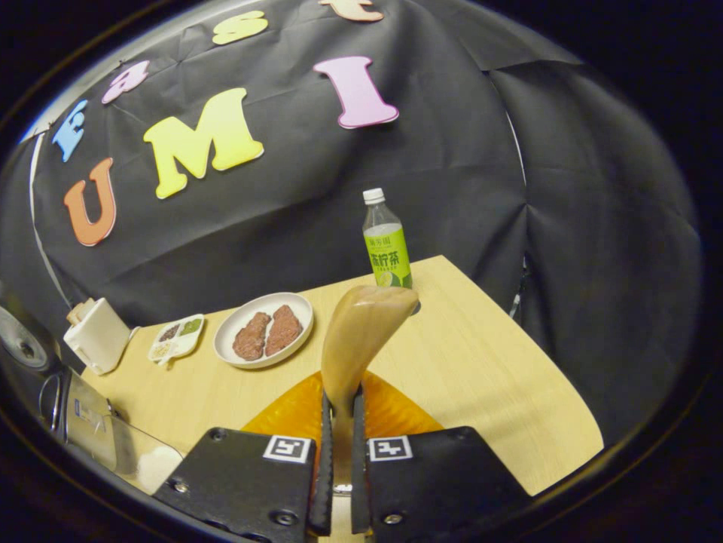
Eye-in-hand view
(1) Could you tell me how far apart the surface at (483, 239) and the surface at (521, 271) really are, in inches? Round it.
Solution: About 10 inches
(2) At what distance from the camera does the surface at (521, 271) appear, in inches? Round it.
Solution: About 30 inches
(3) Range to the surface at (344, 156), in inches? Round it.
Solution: About 22 inches
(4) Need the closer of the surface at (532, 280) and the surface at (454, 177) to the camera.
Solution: The surface at (454, 177)
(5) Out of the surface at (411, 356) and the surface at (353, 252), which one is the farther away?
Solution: The surface at (353, 252)
